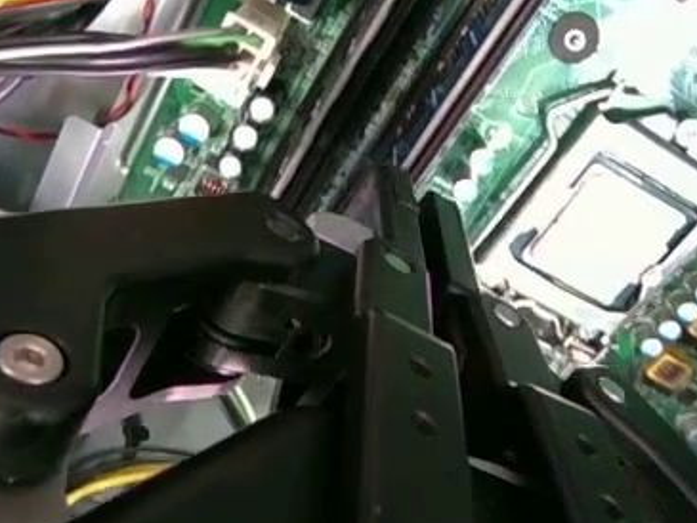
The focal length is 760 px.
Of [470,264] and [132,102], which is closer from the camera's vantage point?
[470,264]

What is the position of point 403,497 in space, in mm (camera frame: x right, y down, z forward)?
(5, 23, 72)

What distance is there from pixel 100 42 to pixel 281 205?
2.01 inches

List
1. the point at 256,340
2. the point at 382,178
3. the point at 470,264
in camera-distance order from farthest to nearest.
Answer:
1. the point at 382,178
2. the point at 470,264
3. the point at 256,340

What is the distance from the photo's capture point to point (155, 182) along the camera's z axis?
0.683ft

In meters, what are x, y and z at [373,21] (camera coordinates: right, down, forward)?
(0.006, -0.055, 0.174)

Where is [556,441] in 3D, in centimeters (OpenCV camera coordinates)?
(2.6, 2.2, 9.3)

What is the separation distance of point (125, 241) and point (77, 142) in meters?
0.127

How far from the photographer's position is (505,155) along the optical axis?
0.648 ft

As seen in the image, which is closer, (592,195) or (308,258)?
(308,258)

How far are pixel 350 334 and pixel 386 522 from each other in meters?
0.040

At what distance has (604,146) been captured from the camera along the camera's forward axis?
19.0cm

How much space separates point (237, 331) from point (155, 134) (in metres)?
0.107

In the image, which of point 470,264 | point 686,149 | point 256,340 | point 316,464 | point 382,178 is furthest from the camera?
point 686,149

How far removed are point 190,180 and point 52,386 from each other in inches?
5.36

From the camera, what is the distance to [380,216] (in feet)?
0.495

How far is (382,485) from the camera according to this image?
0.072 m

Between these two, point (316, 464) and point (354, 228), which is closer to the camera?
point (316, 464)

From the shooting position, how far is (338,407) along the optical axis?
92 mm

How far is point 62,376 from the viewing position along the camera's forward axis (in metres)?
0.073

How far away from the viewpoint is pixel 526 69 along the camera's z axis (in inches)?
7.32

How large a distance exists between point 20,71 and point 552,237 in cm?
13.5

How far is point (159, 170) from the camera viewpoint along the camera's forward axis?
0.678 ft
